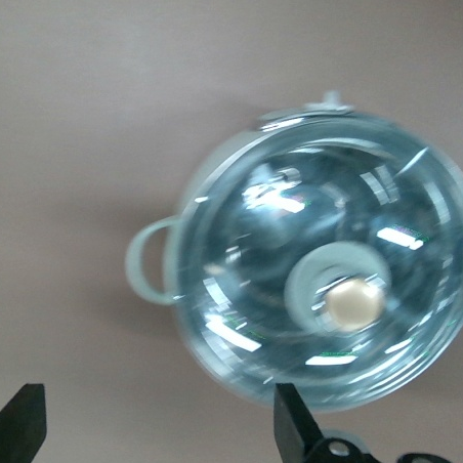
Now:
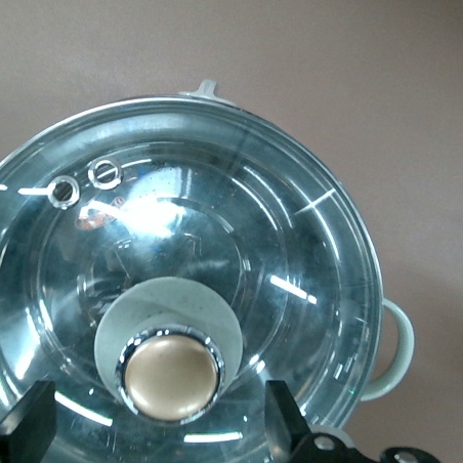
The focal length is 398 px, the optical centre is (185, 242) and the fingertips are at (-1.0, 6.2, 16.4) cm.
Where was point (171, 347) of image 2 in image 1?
[353, 286]
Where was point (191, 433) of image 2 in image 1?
[356, 344]
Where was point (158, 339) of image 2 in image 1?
[342, 282]
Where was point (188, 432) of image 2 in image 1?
[355, 344]
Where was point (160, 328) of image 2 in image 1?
[343, 275]
